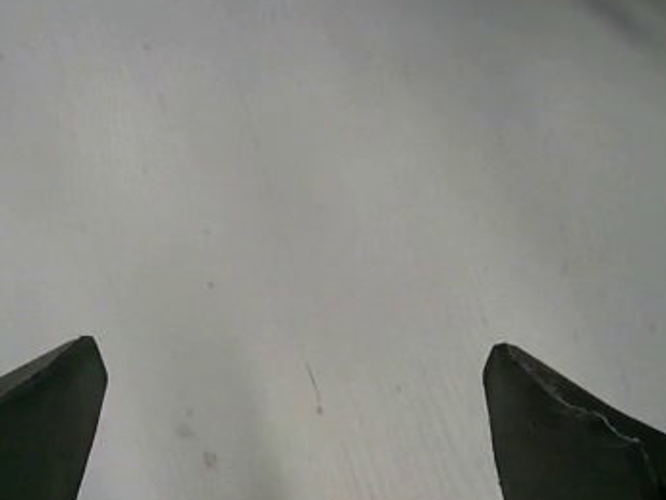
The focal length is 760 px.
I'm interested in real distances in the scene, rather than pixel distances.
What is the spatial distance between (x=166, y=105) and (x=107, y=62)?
1.36 inches

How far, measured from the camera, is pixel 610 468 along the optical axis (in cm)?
8.9

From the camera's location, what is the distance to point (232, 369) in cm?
30.8

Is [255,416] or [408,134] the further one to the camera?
[408,134]

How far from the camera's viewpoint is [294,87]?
35.7cm

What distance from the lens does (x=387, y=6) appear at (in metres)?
0.380

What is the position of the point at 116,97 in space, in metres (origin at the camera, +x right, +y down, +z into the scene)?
(-0.097, -0.068, 0.341)

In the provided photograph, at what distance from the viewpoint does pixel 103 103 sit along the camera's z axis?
33.9cm

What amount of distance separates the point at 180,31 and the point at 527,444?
0.289 m

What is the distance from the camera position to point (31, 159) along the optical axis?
1.067ft

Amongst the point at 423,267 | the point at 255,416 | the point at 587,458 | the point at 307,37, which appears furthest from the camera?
the point at 307,37

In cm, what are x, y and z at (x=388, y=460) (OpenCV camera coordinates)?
(2.3, 8.6, 30.5)

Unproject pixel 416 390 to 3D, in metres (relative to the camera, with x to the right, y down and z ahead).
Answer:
(0.035, 0.059, 0.317)

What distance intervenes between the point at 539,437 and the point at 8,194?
0.268 m

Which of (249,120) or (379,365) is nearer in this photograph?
(379,365)

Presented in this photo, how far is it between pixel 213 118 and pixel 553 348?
18.3 centimetres

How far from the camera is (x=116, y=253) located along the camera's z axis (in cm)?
31.7

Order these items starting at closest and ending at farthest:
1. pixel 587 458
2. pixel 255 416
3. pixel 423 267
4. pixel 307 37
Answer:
pixel 587 458 → pixel 255 416 → pixel 423 267 → pixel 307 37

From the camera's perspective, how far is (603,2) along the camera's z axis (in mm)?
402

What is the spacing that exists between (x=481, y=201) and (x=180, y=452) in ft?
0.571

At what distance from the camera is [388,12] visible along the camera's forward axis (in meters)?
0.379

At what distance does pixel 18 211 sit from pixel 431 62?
0.203m
